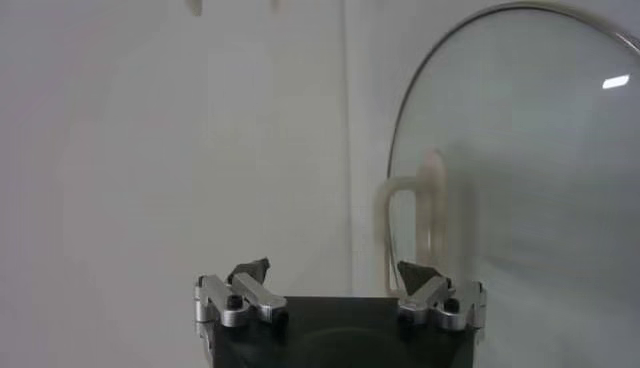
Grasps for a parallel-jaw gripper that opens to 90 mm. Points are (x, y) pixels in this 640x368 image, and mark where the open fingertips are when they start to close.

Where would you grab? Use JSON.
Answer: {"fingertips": [[403, 164], [416, 259]]}

